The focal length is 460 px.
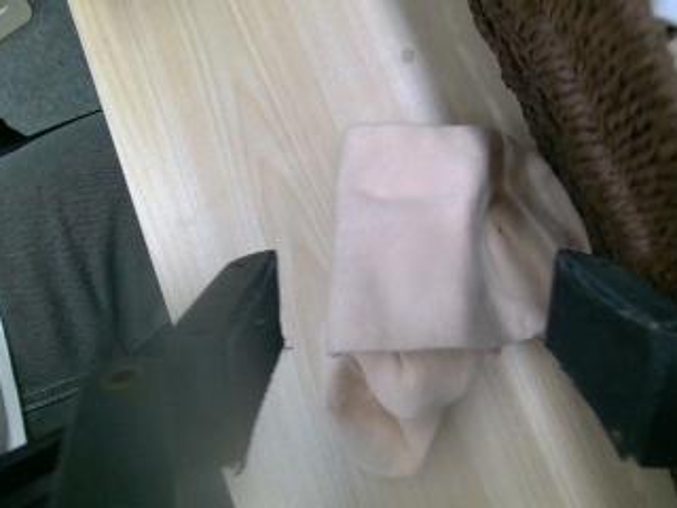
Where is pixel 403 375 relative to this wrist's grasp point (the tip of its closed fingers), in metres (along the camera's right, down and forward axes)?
(0.005, 0.036, 0.046)

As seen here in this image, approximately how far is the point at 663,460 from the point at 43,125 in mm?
1276

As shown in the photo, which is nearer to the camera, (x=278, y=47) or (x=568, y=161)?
(x=568, y=161)

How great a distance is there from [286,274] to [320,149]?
60 mm

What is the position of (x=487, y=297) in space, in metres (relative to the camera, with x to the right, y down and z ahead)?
(0.053, 0.015, 0.159)

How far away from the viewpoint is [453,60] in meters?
0.201

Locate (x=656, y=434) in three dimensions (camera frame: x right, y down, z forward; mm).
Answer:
(49, 28, 67)

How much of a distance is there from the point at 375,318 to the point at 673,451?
9.8cm

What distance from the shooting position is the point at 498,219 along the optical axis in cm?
16.6

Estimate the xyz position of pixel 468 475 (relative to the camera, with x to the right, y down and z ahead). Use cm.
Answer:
(5.5, 9.3, 18.9)

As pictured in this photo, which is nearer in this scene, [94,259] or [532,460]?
[532,460]

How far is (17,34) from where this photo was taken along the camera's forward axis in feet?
3.625

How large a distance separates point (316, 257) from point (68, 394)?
23.8 cm

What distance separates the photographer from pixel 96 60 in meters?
0.246

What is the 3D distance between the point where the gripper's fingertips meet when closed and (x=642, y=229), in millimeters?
51

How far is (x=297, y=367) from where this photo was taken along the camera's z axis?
21.0 cm

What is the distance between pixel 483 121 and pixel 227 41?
0.429 feet

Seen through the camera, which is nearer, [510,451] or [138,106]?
[510,451]

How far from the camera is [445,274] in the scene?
154mm

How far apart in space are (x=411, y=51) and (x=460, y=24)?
0.024 m

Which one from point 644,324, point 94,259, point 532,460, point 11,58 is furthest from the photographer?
point 11,58

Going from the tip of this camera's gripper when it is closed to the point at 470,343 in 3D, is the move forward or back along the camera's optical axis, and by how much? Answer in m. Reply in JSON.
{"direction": "forward", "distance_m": 0.043}

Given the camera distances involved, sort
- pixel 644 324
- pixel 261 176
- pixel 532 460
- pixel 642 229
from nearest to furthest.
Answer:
pixel 644 324 < pixel 642 229 < pixel 532 460 < pixel 261 176

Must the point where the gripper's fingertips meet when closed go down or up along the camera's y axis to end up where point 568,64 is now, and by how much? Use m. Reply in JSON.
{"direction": "up", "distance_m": 0.057}

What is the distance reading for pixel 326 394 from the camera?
206 millimetres

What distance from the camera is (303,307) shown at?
0.211m

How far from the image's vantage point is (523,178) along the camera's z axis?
0.562 feet
